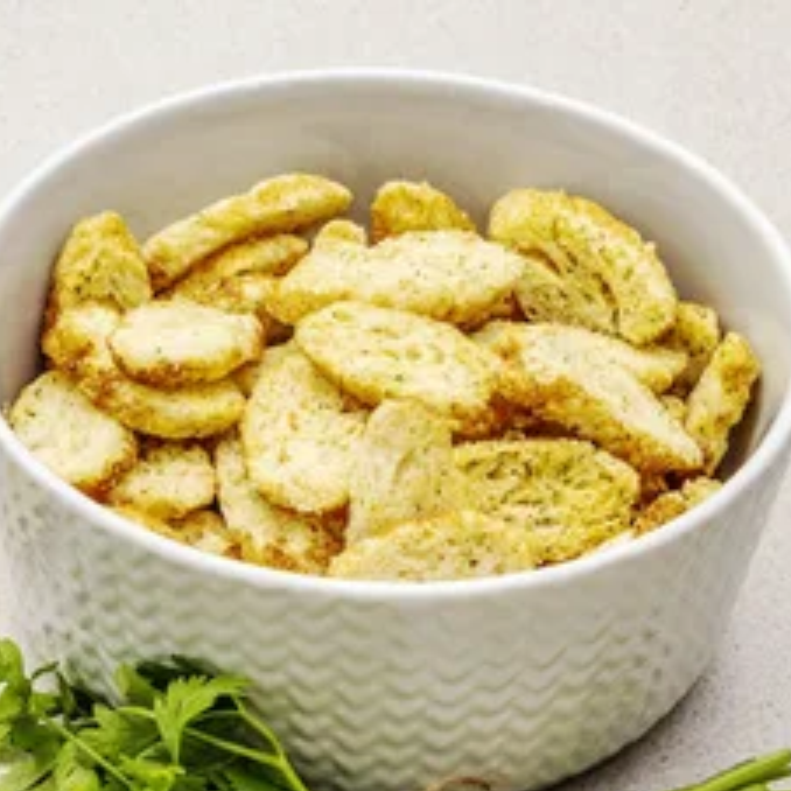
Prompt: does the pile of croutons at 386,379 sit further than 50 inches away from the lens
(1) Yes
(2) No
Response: 2

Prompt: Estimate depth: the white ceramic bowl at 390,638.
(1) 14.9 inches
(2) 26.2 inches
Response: 2

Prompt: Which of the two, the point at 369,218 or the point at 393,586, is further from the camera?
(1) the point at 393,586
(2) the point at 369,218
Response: 2

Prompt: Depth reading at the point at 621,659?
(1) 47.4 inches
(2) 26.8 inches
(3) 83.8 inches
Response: 2

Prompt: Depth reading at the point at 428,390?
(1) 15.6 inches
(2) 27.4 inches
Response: 2

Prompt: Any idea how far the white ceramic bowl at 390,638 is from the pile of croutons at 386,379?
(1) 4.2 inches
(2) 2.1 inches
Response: 2

